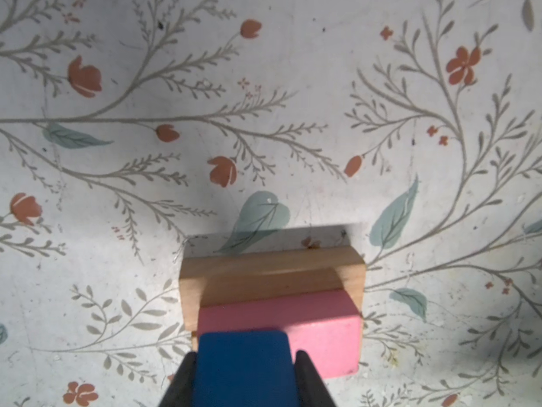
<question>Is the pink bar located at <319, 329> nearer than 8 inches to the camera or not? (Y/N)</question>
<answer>Y</answer>
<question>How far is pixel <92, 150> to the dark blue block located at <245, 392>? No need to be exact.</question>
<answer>4 inches</answer>
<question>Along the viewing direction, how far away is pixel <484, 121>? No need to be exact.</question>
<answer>5 inches</answer>
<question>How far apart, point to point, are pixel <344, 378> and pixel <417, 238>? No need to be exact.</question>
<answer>3 inches</answer>
